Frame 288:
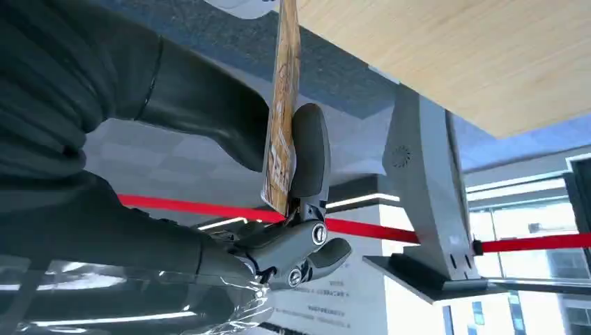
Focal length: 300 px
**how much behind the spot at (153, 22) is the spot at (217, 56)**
0.19 meters.

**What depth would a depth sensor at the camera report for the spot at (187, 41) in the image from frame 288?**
1.29 meters.

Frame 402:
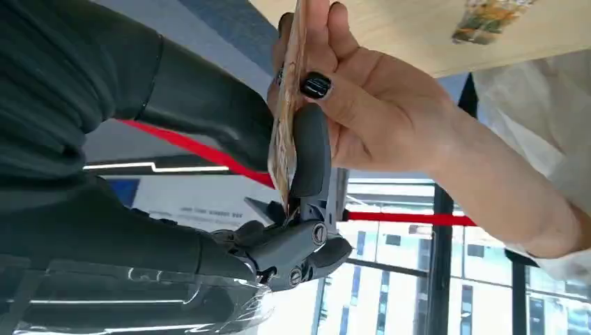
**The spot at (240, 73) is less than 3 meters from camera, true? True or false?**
True.

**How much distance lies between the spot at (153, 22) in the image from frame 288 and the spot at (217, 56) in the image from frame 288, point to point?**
0.29 meters.

